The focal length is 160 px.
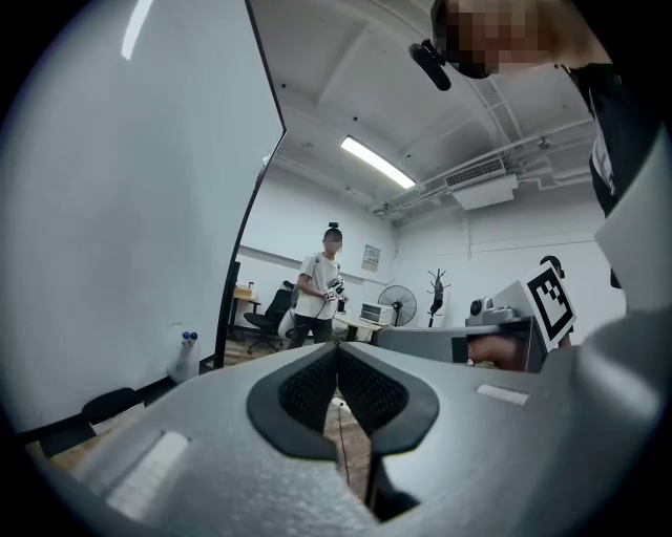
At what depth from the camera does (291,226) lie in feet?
9.169

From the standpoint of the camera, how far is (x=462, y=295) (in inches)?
87.76

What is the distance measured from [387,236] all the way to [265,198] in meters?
2.866

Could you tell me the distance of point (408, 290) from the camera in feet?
9.650

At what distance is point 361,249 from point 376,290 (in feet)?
3.362

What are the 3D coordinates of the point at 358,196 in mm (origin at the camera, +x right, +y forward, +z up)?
(491, 3213, 1480)

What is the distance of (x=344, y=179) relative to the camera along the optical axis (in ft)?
9.379

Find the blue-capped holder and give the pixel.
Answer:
[186, 355]

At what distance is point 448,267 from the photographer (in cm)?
256.8

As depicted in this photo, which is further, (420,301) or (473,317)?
(420,301)

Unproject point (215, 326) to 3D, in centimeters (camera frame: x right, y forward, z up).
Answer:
(-37.3, 40.7, -19.1)

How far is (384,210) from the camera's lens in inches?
130.79

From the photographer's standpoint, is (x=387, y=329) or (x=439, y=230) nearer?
(x=387, y=329)

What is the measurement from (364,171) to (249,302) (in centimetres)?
310.4

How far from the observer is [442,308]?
2470 millimetres

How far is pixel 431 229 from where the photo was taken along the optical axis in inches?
121.39

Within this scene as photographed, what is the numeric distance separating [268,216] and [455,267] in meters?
3.474

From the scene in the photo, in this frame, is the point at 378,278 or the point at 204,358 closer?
the point at 204,358
